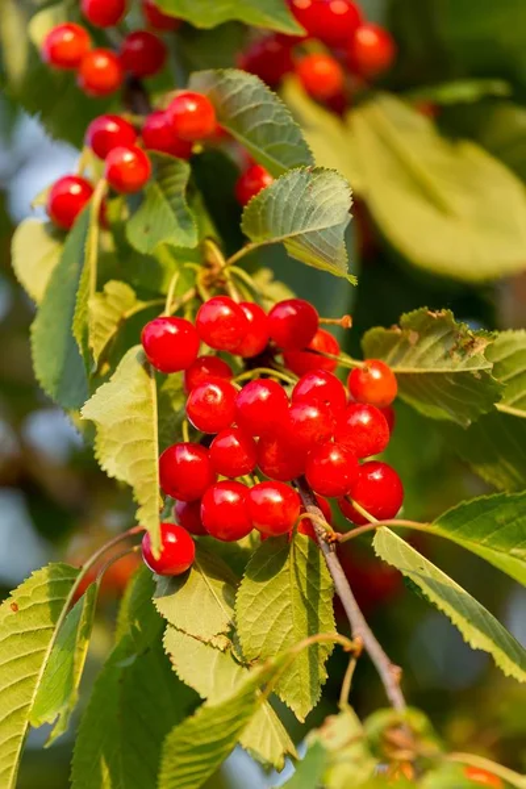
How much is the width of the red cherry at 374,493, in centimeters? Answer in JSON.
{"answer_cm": 2.1}

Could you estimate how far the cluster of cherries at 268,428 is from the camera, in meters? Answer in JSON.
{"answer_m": 0.522}

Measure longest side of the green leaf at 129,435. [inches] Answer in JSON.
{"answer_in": 2.4}

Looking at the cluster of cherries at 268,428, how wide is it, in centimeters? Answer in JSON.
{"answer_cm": 7.4}

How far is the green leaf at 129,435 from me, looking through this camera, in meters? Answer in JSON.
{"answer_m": 0.523}

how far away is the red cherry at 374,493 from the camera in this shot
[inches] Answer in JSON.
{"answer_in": 20.9}

